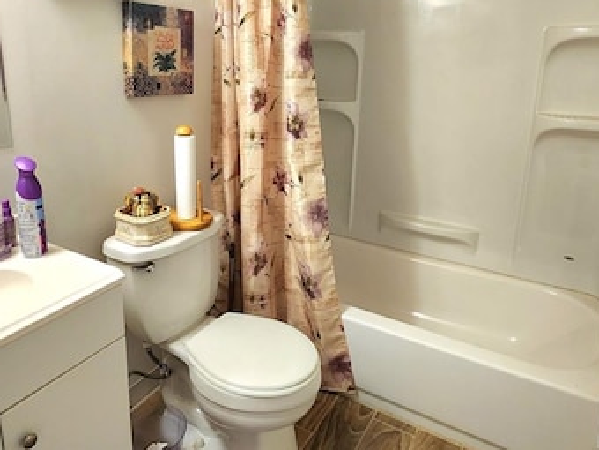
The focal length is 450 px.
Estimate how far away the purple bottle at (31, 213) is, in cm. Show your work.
Opposite edges: (24, 156), (33, 258)
Physical size: about 25.9 cm
Size in pixels = sqrt((33 - 24)^2 + (258 - 156)^2) = 102 px
Depth = focal length * physical size / size in pixels = 450 * 25.9 / 102 = 114.3 cm
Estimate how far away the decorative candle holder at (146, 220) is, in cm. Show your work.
Opposite edges: (114, 216), (170, 216)
Physical size: about 17.0 cm
Size in pixels = 170 - 114 = 56 px
Depth = focal length * physical size / size in pixels = 450 * 17.0 / 56 = 136.6 cm
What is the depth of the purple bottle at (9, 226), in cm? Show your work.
Opposite edges: (6, 199), (11, 247)
Physical size: about 12.5 cm
Size in pixels = sqrt((11 - 6)^2 + (247 - 199)^2) = 48 px
Depth = focal length * physical size / size in pixels = 450 * 12.5 / 48 = 117.2 cm
